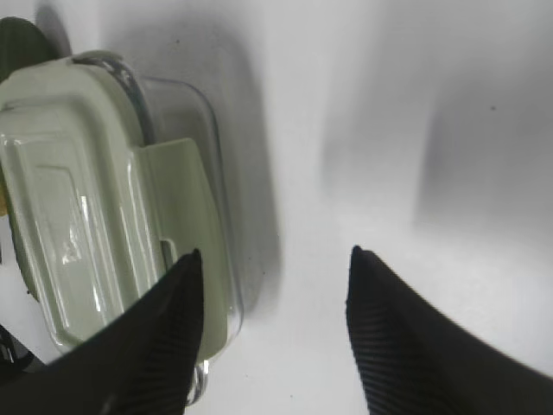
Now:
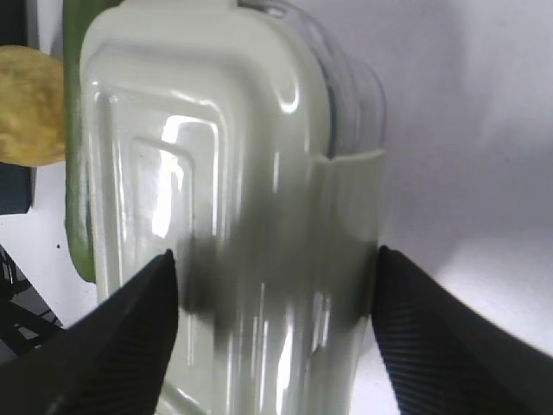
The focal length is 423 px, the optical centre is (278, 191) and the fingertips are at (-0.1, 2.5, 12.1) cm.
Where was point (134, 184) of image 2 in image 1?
[42, 201]
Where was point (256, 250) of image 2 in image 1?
[116, 223]
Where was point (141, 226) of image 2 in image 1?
[54, 232]
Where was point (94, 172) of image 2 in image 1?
[16, 200]
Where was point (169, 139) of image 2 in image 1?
[53, 161]
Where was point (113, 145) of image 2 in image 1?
[25, 176]
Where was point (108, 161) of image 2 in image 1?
[23, 189]
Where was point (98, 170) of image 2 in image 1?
[18, 198]
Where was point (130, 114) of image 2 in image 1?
[29, 150]
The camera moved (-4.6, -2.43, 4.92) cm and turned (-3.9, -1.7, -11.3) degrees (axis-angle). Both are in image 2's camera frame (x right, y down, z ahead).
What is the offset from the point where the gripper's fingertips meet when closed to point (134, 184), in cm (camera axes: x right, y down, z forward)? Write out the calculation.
In image 1: (42, 201)
Lens distortion: small
Without the rotation = (42, 201) rotated by (3.9, 1.7, 11.3) degrees = (63, 128)
Shift in x = 63 - 134 = -71 px
Pixels from centre = 63 - 278 = -215 px
Depth = (focal length * move right - pixels from centre * move ahead) / shift = (423 * (-4.6) - (-215) * 4.92) / (-71) = (-1945.8 - (-1057.8)) / (-71) = -888 / (-71) = 12.5 cm
Right of the camera = (x - centre x) * depth / focal length = (134 - 278) * 12.5 / 423 = -4.3 cm
Down from the camera = (y - centre y) * depth / focal length = (184 - 191) * 12.5 / 423 = -0.2 cm
From the fingertips = (right, down, depth) - fingertips = (-4.3, -0.2, 12.5) - (-0.1, 2.5, 12.1) = (-4.2, -2.7, 0.4) cm
If I closed now, would that point be between the fingertips? no
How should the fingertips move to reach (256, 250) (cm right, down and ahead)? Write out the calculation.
In image 1: (116, 223)
Lens distortion: small
Without the rotation = (116, 223) rotated by (3.9, 1.7, 11.3) degrees = (130, 163)
Shift in x = 130 - 256 = -126 px
Pixels from centre = 130 - 278 = -148 px
Depth = (focal length * move right - pixels from centre * move ahead) / shift = (423 * (-4.6) - (-148) * 4.92) / (-126) = (-1945.8 - (-728.16)) / (-126) = -1217.64 / (-126) = 9.7 cm
Right of the camera = (x - centre x) * depth / focal length = (256 - 278) * 9.7 / 423 = -0.5 cm
Down from the camera = (y - centre y) * depth / focal length = (250 - 191) * 9.7 / 423 = 1.4 cm
From the fingertips = (right, down, depth) - fingertips = (-0.5, 1.4, 9.7) - (-0.1, 2.5, 12.1) = (-0.4, -1.1, -2.4) cm
If I closed now, would that point be between the fingertips? no
